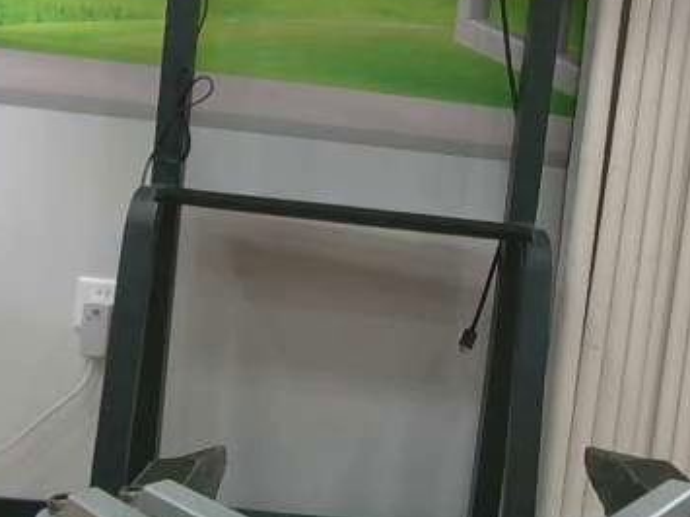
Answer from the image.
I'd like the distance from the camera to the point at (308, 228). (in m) about 1.22 m
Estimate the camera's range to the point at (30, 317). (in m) about 1.21 m
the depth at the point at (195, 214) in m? about 1.21 m
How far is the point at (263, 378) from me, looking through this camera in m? about 1.24 m
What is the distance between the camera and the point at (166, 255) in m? about 1.09 m
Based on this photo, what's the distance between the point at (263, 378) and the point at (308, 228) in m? about 0.25 m
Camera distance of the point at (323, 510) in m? about 1.25 m
